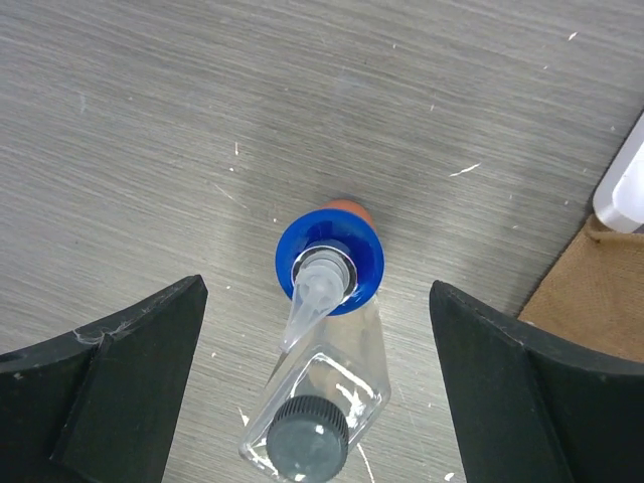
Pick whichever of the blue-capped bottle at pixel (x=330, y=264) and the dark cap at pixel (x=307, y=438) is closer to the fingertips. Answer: The blue-capped bottle.
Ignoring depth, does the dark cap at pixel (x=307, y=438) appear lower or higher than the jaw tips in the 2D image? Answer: Lower.
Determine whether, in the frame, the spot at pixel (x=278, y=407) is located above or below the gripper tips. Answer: Below.
